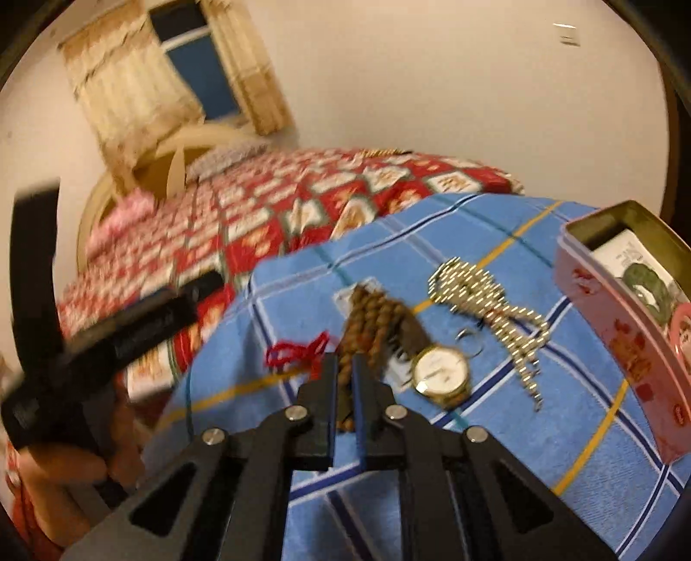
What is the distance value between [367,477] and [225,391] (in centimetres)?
11.1

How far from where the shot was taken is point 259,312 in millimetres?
208

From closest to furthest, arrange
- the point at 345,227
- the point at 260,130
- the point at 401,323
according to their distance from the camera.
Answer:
the point at 401,323
the point at 345,227
the point at 260,130

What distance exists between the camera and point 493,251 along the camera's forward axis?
204mm

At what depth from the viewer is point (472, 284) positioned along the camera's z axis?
0.173 m

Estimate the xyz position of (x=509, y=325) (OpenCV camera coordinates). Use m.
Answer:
(0.112, 0.020, 0.146)

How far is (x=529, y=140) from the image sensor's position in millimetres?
820

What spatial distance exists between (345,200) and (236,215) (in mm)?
259

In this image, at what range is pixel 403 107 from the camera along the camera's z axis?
1302mm

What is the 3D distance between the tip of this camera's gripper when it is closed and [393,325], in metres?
0.053

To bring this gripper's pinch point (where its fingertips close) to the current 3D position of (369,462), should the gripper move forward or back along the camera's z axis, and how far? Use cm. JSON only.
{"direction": "back", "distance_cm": 6.3}

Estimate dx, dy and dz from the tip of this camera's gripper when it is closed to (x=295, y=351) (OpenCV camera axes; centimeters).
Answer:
(-2.9, 0.1, 4.3)

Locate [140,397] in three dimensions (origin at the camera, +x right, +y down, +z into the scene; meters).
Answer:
(-0.229, 0.119, 0.227)

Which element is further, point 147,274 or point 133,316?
point 147,274

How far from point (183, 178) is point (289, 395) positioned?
2093mm

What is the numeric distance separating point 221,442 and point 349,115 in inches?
87.80

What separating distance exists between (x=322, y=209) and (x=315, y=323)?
0.228 meters

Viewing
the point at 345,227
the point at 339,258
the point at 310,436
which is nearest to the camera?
the point at 310,436

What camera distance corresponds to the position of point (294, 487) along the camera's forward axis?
0.371 ft

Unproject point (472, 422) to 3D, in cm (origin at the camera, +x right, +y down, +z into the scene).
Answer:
(7.3, 6.9, 11.8)

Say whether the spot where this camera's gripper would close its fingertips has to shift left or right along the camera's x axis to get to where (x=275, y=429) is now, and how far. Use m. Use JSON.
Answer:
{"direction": "left", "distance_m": 0.020}

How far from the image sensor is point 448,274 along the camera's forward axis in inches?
7.52

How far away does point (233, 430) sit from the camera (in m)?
0.144

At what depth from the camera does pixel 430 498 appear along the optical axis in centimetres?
4.4

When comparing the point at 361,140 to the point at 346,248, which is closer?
the point at 346,248

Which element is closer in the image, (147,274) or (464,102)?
(147,274)

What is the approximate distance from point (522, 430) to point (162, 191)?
2.252 meters
